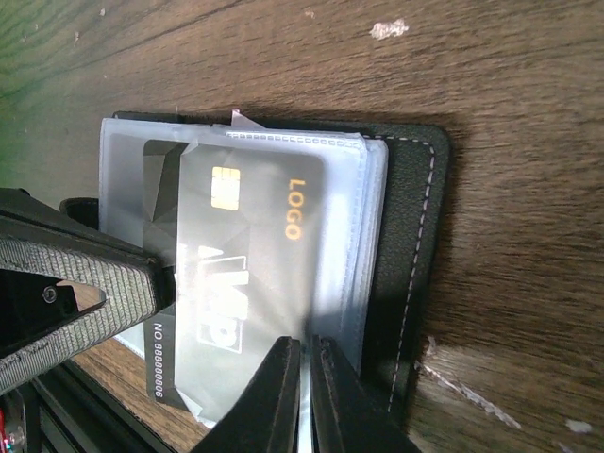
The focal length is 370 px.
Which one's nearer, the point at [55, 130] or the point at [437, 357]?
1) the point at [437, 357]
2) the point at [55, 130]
1)
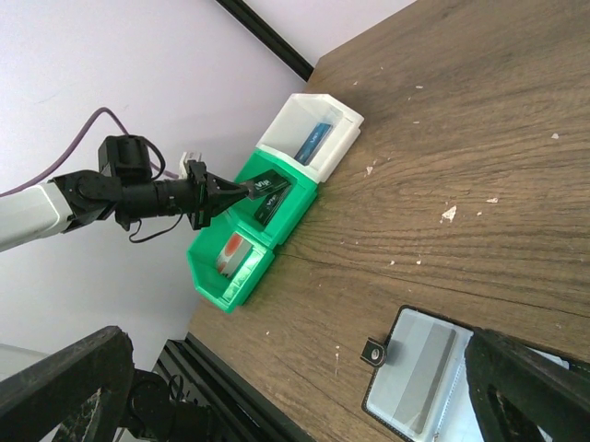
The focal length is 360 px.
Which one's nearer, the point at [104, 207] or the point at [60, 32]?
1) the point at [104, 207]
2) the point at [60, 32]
1)
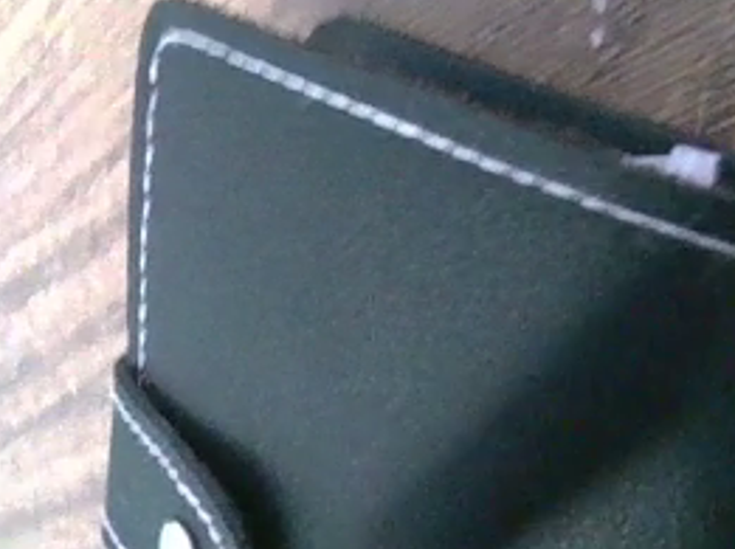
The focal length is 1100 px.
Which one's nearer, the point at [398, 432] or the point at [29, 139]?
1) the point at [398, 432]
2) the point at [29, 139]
1)
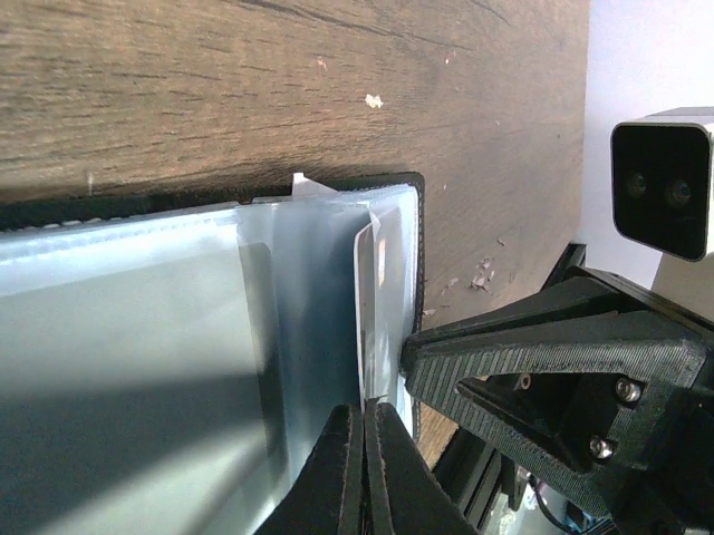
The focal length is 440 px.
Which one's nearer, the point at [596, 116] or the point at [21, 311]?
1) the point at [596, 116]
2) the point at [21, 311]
2)
